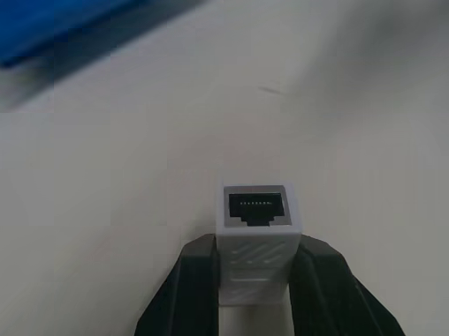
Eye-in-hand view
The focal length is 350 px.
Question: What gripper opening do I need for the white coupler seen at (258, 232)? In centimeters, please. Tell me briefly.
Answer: From the image, the width of the white coupler seen at (258, 232) is estimated at 2.0cm.

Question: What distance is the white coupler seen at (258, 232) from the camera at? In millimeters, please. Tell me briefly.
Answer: The distance between the lens and the white coupler seen at (258, 232) is 82mm.

